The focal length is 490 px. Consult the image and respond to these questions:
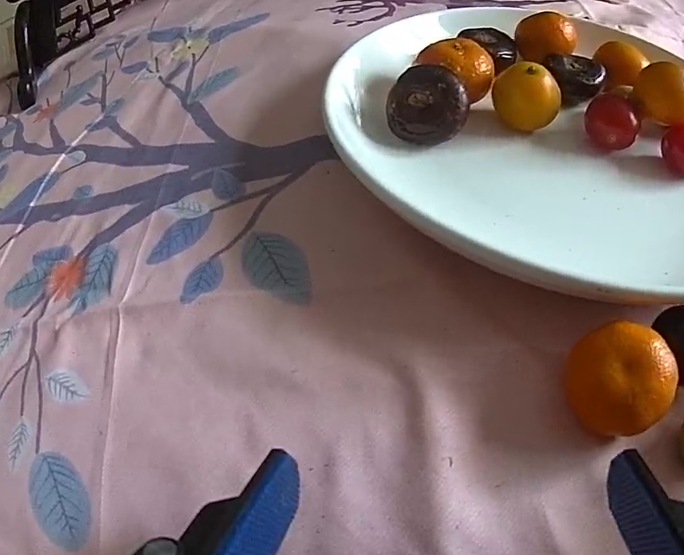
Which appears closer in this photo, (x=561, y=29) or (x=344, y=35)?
(x=561, y=29)

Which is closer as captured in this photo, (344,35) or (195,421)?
(195,421)

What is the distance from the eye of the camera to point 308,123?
0.26m

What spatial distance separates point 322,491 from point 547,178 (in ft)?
0.56

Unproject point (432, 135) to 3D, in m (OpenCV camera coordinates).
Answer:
(0.041, -0.068, 0.224)

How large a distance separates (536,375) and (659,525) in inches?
3.54

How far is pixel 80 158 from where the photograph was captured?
0.933 feet

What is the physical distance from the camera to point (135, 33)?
41.0cm

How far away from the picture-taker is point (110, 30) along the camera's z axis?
43.2 centimetres

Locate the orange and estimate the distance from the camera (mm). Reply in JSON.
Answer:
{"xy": [620, 377], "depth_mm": 127}

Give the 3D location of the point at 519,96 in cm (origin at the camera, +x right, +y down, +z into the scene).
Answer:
(8.3, -9.1, 21.8)

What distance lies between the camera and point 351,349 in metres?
0.17

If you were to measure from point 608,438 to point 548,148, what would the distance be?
15.1 centimetres

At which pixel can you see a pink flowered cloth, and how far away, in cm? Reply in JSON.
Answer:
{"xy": [212, 337], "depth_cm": 18.4}

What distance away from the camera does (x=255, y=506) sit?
0.10 meters

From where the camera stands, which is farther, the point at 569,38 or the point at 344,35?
the point at 344,35

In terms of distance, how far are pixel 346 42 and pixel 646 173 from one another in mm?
218

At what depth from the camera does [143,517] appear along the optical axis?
14.2 centimetres

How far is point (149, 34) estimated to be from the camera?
1.309ft
